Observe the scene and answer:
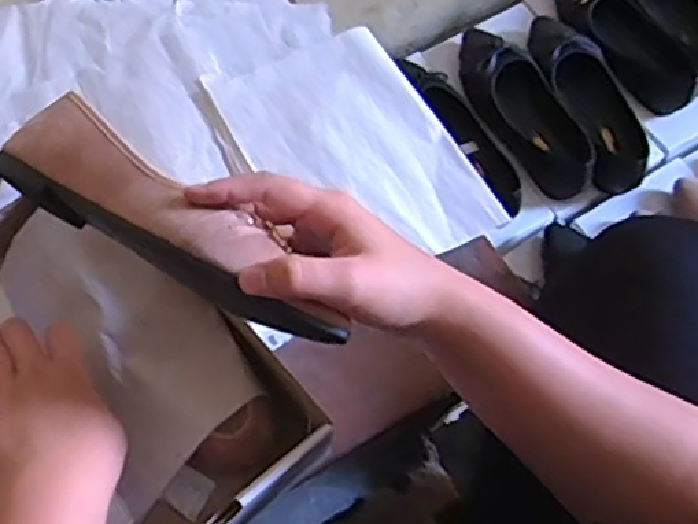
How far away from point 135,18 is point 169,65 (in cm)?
5.9

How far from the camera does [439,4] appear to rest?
1109 millimetres

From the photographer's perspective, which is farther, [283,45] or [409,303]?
[283,45]

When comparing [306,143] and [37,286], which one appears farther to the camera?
[306,143]

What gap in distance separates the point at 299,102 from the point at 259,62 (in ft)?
0.178

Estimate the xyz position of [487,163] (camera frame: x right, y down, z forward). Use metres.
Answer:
(0.161, -0.118, 0.951)

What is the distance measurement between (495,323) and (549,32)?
28.32 inches

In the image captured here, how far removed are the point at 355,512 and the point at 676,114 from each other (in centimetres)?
67.1

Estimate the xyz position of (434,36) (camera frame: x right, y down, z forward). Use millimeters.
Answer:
(122, -334, 1157)

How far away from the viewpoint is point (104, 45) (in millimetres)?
655

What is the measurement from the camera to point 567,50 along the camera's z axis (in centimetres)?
100.0

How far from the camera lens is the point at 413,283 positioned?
0.399 metres

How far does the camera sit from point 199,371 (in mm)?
494

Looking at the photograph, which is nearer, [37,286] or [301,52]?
[37,286]

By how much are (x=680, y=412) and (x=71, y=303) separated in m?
0.375

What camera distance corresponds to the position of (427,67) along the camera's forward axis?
39.64 inches

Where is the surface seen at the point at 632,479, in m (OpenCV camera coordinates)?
(0.140, 0.109, 0.421)

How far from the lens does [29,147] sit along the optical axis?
432 mm

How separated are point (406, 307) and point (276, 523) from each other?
1.870 feet

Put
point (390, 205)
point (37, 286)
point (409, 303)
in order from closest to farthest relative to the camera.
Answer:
point (409, 303)
point (37, 286)
point (390, 205)

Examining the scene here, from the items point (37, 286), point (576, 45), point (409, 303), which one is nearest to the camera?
point (409, 303)

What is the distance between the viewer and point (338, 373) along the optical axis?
1.850ft

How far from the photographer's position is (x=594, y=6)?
1.042m
